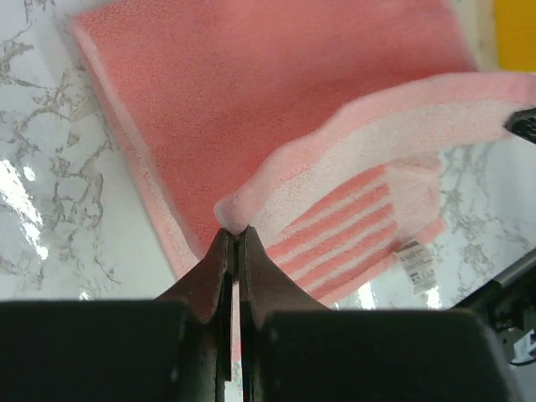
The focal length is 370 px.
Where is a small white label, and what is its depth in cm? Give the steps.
Position in the image: (416, 259)
Edge pixels: (408, 244), (429, 289)
Apparent span = √((429 − 408)² + (289 − 244)²) = 50 px
Physical span ≈ 4.4 cm
Depth = focal length × physical span ÷ apparent span = 370 × 4.4 ÷ 50 = 32.6 cm
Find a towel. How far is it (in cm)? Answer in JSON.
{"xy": [283, 99], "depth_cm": 24.3}
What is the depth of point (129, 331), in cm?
3.2
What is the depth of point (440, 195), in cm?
33.6
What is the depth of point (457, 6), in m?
0.300
